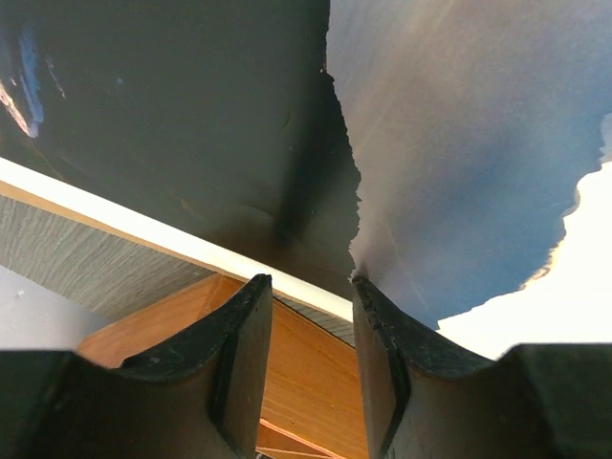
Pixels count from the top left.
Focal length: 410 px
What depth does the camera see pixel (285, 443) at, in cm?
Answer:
around 21.7 centimeters
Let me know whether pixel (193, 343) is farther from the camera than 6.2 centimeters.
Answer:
yes
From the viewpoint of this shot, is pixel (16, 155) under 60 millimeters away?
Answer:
no
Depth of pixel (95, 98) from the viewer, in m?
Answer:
around 0.111 meters
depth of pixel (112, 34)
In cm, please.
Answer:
around 9.4 centimeters
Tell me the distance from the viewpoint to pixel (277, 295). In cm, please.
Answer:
around 18.5 centimeters
